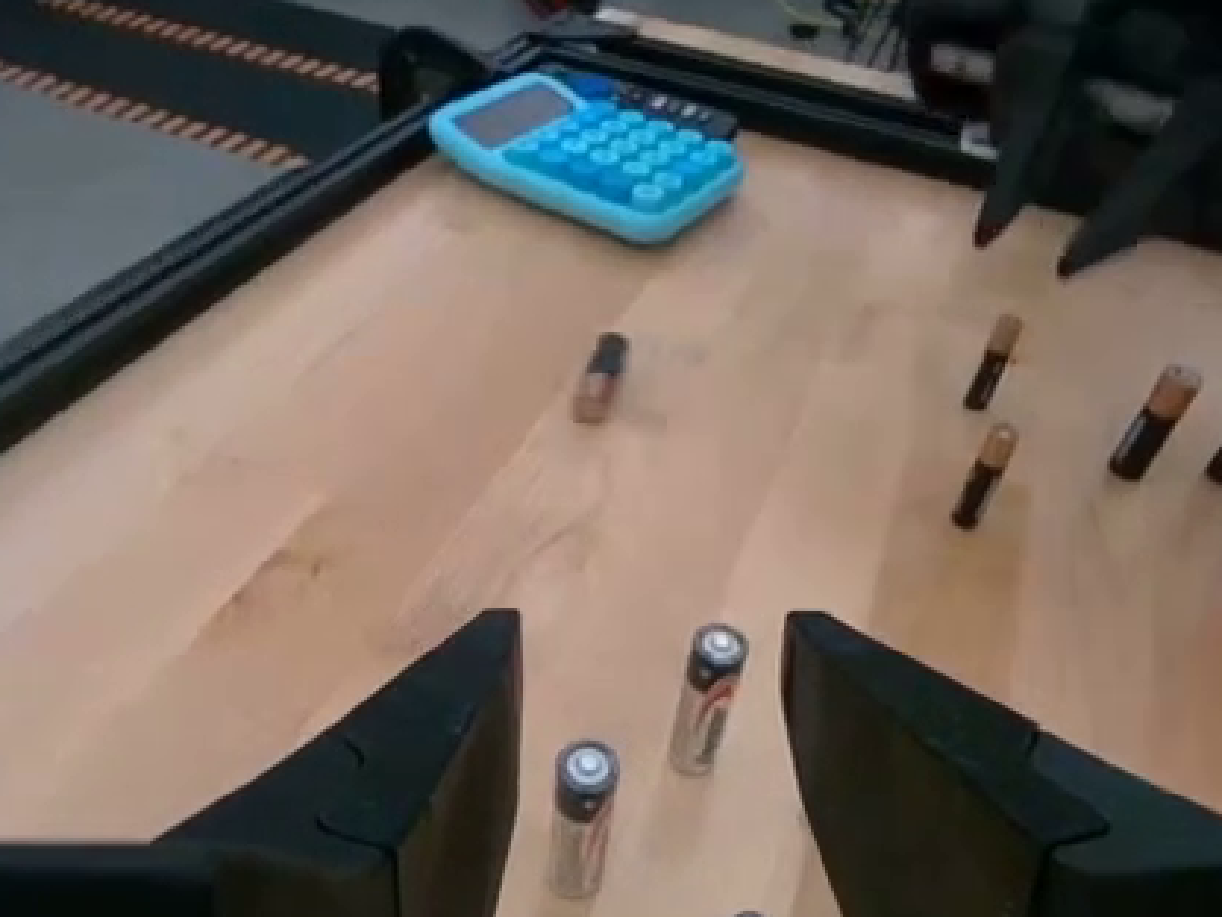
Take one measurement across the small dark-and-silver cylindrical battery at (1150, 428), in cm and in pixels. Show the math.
True size ≈ 5.0 cm
Edges: (1120, 478), (1188, 368)
Size in pixels = √((1188 - 1120)² + (478 - 368)²) = 129 px
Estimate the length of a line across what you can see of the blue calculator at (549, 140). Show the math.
True size ≈ 16.9 cm
Edges: (439, 109), (730, 191)
Size in pixels = √((730 - 439)² + (191 - 109)²) = 302 px
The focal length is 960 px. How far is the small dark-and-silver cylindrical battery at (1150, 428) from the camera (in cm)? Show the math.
Depth = focal length · true size / size in pixels = 960 · 5.0 / 129 = 37.2 cm
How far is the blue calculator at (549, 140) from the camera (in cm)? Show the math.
Depth = focal length · true size / size in pixels = 960 · 16.9 / 302 = 53.7 cm
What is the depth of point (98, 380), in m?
0.372
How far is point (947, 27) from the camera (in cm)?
38.0
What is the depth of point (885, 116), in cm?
62.4
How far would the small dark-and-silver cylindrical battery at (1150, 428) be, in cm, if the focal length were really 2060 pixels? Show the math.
Depth = focal length · true size / size in pixels = 2060 · 5.0 / 129 = 79.8 cm
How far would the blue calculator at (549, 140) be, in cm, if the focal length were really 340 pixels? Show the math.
Depth = focal length · true size / size in pixels = 340 · 16.9 / 302 = 19.0 cm
